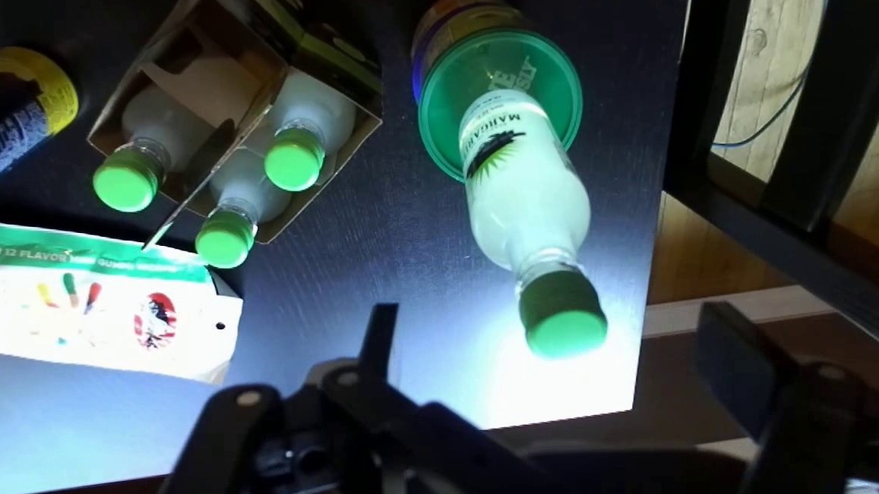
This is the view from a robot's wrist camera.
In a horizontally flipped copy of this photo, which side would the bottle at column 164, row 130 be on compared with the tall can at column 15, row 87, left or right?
left
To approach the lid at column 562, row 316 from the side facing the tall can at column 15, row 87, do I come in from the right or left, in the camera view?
left
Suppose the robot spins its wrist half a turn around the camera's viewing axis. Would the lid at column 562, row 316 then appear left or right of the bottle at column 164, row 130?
left
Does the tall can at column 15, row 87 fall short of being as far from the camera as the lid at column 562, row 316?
no
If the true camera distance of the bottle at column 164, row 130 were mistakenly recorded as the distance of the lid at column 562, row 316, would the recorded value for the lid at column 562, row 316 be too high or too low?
too high
